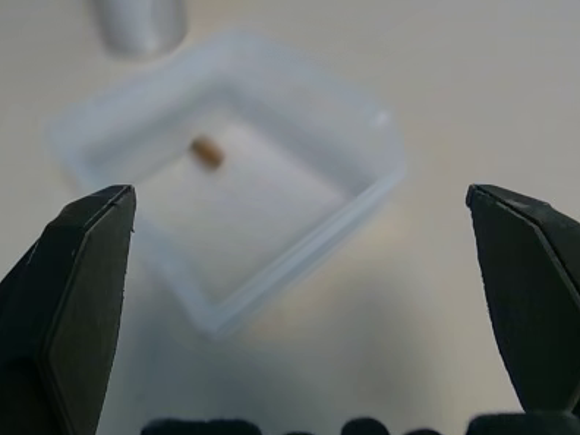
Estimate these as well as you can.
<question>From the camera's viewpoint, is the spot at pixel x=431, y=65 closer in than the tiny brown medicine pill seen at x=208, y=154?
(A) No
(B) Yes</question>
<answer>A</answer>
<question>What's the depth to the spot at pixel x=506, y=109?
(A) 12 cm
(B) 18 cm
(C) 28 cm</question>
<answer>C</answer>
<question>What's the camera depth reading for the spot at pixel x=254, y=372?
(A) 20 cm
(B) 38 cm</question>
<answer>A</answer>
